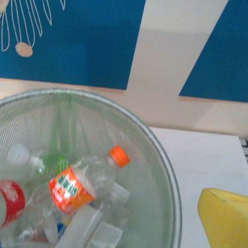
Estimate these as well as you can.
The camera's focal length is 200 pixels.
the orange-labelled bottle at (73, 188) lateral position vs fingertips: 3.1 cm left
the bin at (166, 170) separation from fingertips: 13.9 cm
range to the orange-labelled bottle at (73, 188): 26.2 cm
